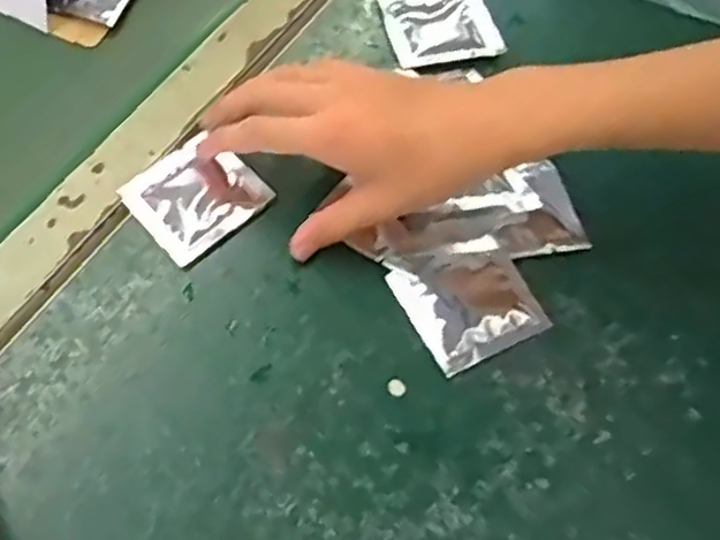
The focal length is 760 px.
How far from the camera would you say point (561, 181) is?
0.470 metres

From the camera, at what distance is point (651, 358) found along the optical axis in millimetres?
448

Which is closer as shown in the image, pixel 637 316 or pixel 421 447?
pixel 421 447

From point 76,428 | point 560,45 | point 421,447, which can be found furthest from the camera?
point 560,45

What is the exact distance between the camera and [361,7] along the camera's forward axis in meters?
0.514

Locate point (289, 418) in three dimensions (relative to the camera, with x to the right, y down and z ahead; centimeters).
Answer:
(-3.8, 7.5, 39.2)

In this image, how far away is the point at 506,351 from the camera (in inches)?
17.07

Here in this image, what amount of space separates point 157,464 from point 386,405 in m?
0.121

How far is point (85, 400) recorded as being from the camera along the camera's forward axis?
0.372 metres

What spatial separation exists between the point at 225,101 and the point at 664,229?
263 millimetres

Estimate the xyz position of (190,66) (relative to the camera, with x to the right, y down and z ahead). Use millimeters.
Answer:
(-110, -133, 471)

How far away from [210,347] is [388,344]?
95mm

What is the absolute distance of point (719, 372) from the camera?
0.456 meters

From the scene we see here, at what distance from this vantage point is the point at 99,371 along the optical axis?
0.380 m

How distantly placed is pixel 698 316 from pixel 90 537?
345 mm

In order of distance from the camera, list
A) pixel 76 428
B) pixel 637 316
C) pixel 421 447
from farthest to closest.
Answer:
pixel 637 316
pixel 421 447
pixel 76 428

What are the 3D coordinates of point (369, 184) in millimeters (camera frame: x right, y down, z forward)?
(2, -44, 395)

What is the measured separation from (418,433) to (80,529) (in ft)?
0.569

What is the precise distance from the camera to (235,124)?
41.0 centimetres

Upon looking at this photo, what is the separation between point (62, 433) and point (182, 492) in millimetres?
66

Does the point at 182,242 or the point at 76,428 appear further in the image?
the point at 182,242

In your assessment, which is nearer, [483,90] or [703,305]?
[483,90]

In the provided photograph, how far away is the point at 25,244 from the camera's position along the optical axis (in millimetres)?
397
